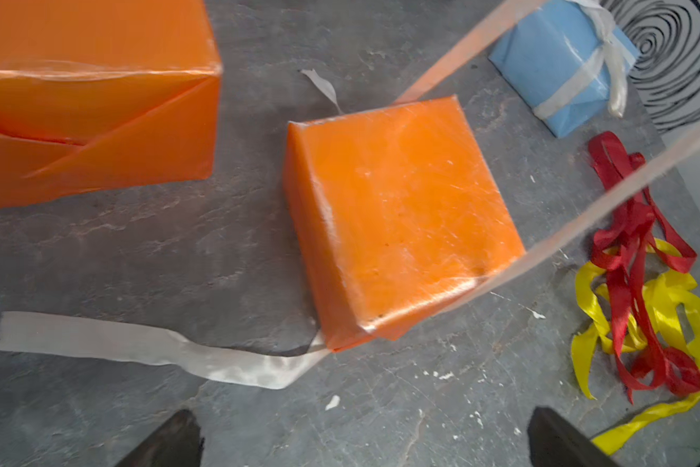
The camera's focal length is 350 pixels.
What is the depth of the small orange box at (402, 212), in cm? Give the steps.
Physical span ≈ 13.3 cm
Edges: (374, 110), (430, 315)
Apparent span = √((430 − 374)² + (315 − 110)²) = 213 px
Distance from the camera = focal length × physical span ÷ apparent span = 350 × 13.3 ÷ 213 = 21.9 cm
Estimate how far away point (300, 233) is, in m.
0.26
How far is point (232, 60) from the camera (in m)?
0.31
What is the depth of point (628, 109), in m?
0.56
